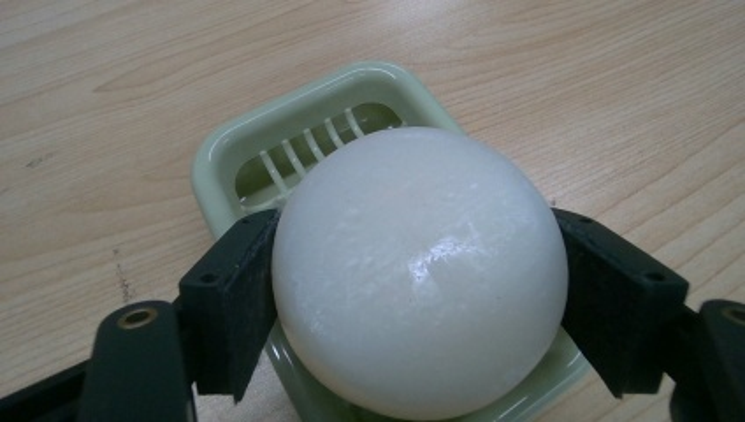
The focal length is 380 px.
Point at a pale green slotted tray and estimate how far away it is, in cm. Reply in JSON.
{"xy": [262, 150], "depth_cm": 13.4}
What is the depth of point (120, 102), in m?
0.170
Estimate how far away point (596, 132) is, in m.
0.164
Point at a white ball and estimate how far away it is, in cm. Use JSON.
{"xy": [420, 259], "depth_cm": 6.9}
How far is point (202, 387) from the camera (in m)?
0.069
